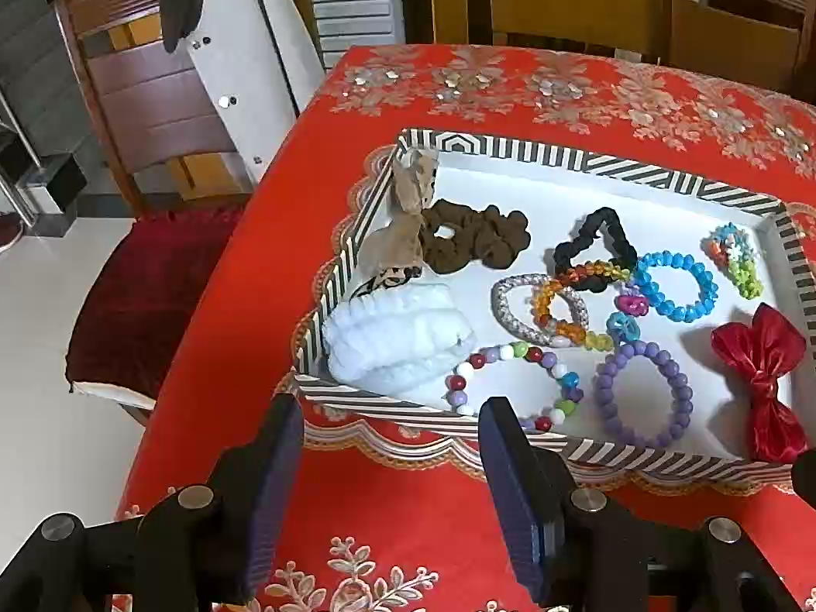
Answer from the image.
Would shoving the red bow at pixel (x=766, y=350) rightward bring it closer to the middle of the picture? no
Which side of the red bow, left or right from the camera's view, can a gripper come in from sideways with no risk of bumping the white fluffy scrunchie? right
